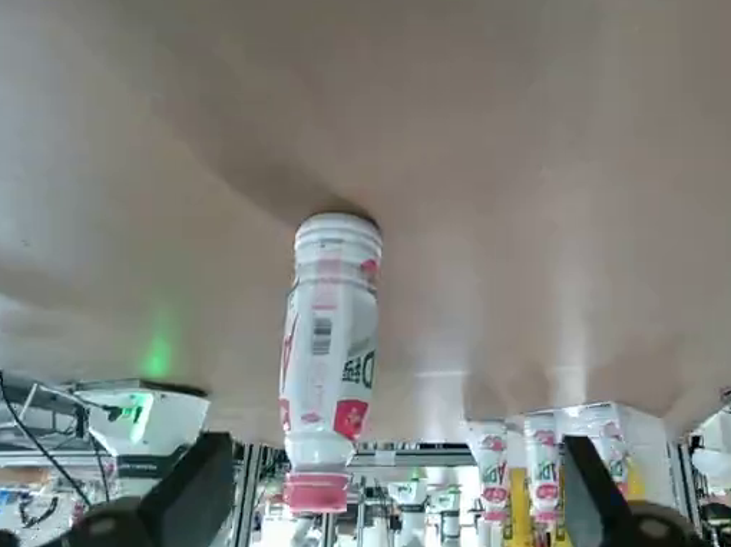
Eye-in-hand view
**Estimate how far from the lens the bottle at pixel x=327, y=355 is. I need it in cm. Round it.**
36 cm

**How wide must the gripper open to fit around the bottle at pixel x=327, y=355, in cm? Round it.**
6 cm

